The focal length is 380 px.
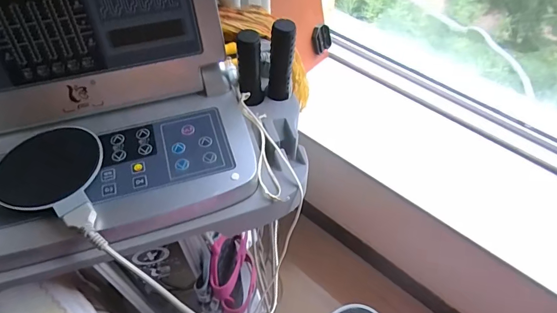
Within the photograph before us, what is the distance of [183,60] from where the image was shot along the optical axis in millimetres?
450

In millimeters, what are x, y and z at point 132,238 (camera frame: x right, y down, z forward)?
(-148, 83, 384)

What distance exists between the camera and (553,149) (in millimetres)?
835

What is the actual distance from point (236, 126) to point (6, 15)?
25.4cm

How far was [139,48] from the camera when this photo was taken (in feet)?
1.41

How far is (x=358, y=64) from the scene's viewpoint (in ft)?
3.47

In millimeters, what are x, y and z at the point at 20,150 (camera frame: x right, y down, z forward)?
(-280, -6, 410)

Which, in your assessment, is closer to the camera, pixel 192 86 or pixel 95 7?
pixel 95 7

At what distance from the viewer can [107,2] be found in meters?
0.40

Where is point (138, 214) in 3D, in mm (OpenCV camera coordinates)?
(-144, 60, 388)

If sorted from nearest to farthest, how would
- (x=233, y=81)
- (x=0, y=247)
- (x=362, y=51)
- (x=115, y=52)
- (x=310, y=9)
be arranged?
(x=0, y=247)
(x=115, y=52)
(x=233, y=81)
(x=310, y=9)
(x=362, y=51)

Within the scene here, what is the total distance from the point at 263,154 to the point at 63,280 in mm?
453

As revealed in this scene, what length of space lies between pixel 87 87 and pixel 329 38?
2.419ft

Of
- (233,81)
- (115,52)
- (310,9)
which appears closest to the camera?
(115,52)

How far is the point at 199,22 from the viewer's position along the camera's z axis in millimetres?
434

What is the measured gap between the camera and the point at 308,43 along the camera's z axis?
38.43 inches

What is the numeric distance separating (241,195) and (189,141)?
0.288 feet

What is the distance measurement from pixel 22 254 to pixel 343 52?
2.936 ft

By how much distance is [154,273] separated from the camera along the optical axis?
653 millimetres

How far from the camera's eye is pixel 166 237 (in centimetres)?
39.9

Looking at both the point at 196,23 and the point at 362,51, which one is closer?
the point at 196,23

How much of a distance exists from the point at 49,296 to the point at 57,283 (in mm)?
37
